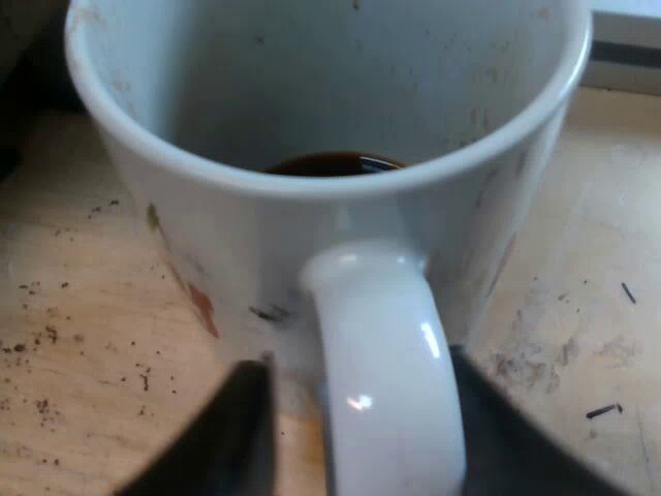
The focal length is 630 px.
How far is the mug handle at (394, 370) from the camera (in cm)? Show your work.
Actual size ≈ 1.7 cm
Edges: (326, 379), (451, 363)
Size in pixels = √((451 − 326)² + (379 − 363)²) = 126 px
Distance = focal length × actual size / size in pixels = 630 × 1.7 / 126 = 8.5 cm
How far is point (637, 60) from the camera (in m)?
0.218
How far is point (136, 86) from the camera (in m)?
0.117
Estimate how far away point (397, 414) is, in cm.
8.0
